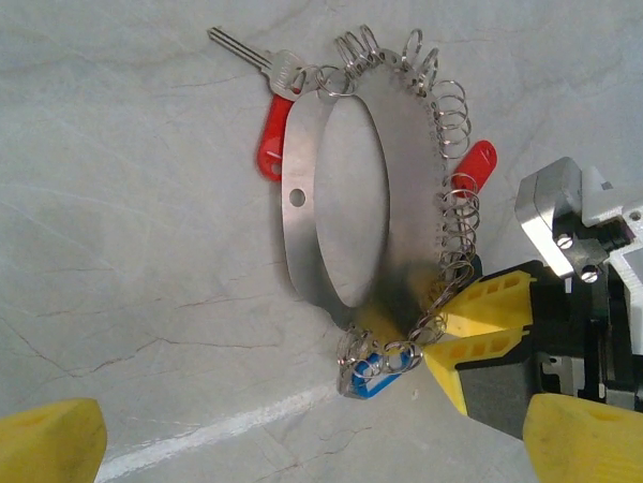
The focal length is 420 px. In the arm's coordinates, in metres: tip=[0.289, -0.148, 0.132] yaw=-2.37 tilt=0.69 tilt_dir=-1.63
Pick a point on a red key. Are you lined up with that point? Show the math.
Red key: pixel (269, 156)
Spot straight below the gripper: (180, 335)
Gap right in the picture ≈ 0.043 m
Gap up in the picture ≈ 0.085 m
Picture right, in the arm's axes = (cos(yaw), sin(yaw)) = (cos(-2.37), sin(-2.37)) = (-0.717, -0.697)
Picture up, in the arm's axes = (-sin(yaw), cos(yaw)) = (0.697, -0.717)
Move = gap right · picture right + gap up · picture up = 0.043 · (-0.717, -0.697) + 0.085 · (0.697, -0.717) = (0.028, -0.091) m
Target = tip + move = (0.289, -0.148) + (0.028, -0.091) = (0.317, -0.239) m
Length of the move = √(0.028² + (-0.091)²) = 0.095 m
Lined up (within 0.02 m)? 0.095 ≥ 0.02, so no
